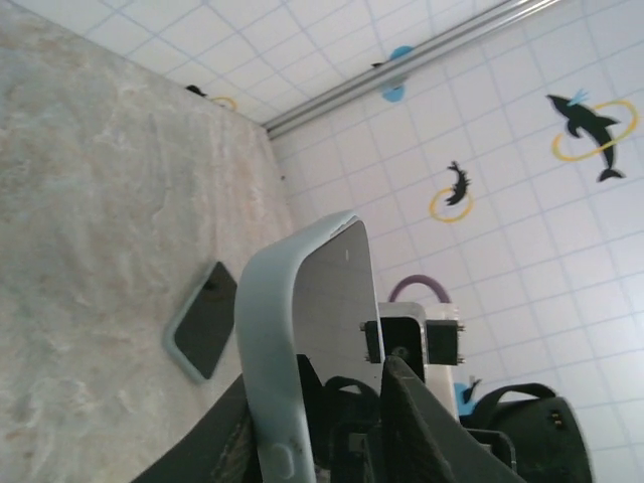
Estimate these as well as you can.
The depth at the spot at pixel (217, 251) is 0.527 metres.
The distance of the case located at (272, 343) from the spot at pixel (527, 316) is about 0.785 metres.
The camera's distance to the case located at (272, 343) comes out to 0.068 metres.
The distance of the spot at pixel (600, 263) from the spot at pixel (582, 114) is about 0.265 metres.
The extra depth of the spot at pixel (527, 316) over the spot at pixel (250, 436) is 0.664 metres.
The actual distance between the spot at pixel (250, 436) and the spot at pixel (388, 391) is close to 0.031 metres.
